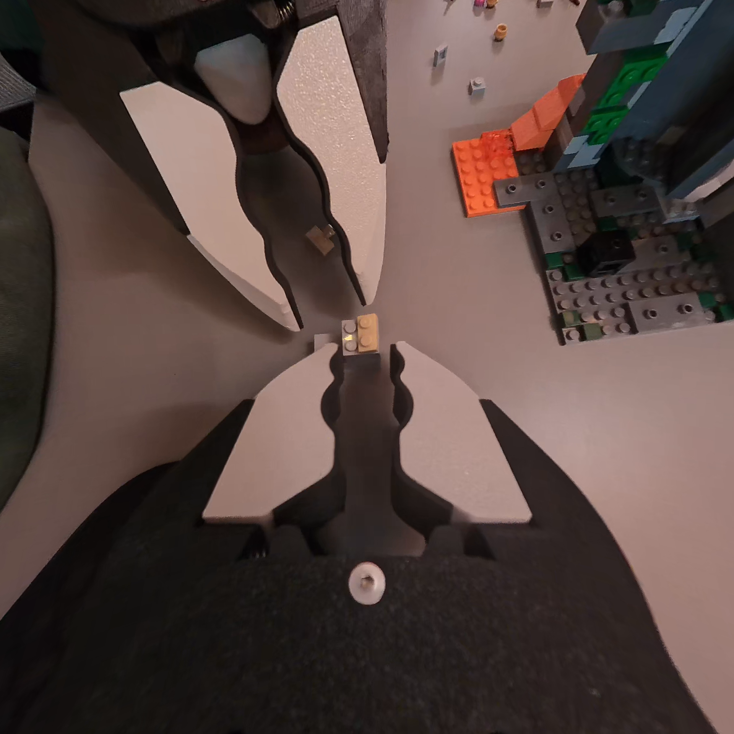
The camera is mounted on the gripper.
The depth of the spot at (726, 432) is 0.14 m.
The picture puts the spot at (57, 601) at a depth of 0.13 m.
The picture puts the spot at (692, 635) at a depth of 0.13 m.
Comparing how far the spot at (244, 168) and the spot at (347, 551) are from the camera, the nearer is the spot at (347, 551).
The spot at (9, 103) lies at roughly 0.27 m from the camera.
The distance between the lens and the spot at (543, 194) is 0.17 m.
